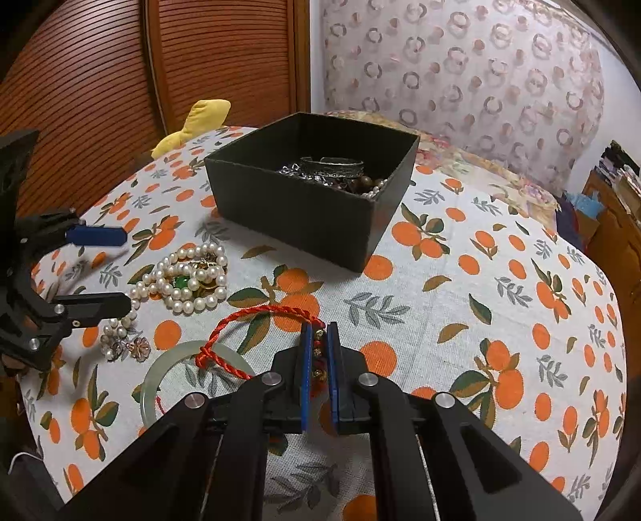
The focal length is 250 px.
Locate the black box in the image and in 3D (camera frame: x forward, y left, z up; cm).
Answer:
(297, 209), at (14.1, 1.3, 3.6)

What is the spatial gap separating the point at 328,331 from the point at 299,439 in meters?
0.06

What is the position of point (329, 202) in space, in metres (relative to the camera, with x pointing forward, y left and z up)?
(0.125, -0.005, 0.035)

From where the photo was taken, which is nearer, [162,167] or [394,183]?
[394,183]

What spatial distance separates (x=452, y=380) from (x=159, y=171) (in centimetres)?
39.6

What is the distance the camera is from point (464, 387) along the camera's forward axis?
0.11m

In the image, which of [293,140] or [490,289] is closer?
[490,289]

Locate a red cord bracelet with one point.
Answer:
[282, 309]

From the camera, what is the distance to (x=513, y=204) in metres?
0.73

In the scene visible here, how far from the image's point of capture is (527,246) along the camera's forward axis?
0.17m

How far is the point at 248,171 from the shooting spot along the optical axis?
138 mm

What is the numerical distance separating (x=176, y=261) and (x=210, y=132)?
1.076ft

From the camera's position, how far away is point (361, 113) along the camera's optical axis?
1151 mm

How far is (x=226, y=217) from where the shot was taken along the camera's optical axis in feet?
0.63

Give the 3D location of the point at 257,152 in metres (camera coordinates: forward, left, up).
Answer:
(0.195, 0.055, 0.104)

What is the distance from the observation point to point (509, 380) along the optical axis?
0.10 metres

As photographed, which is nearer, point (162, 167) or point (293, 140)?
point (293, 140)

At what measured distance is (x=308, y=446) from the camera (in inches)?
3.66

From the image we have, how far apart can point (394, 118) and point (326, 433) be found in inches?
84.43
